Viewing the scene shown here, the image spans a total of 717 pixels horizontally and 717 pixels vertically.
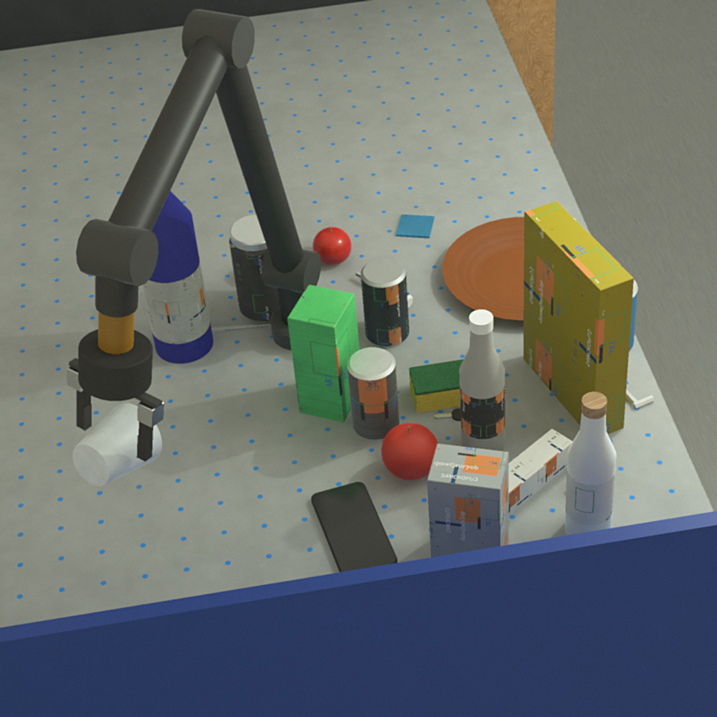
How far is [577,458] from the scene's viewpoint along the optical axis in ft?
6.260

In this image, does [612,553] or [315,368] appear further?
[315,368]

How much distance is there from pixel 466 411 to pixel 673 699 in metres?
0.454

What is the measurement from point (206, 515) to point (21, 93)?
116.7 cm

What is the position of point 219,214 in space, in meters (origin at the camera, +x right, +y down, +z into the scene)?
(-0.232, -0.240, 2.584)

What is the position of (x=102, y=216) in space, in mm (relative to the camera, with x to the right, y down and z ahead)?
(-429, -238, 2601)

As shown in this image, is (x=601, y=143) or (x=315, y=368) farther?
(x=601, y=143)

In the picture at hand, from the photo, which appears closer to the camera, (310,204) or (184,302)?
(184,302)

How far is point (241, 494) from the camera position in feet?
6.909

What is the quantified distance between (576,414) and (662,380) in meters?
1.139

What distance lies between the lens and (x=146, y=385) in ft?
5.881

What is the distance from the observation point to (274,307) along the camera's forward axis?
7.717 ft

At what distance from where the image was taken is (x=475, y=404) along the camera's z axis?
80.94 inches

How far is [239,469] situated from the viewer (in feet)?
7.022

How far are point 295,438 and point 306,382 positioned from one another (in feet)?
0.266

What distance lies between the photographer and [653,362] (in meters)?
3.288

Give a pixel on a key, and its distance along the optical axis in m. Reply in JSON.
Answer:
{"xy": [452, 415], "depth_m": 2.187}

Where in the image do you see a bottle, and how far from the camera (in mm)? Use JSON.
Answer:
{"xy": [178, 289], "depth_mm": 2219}

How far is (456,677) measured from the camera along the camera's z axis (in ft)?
6.039
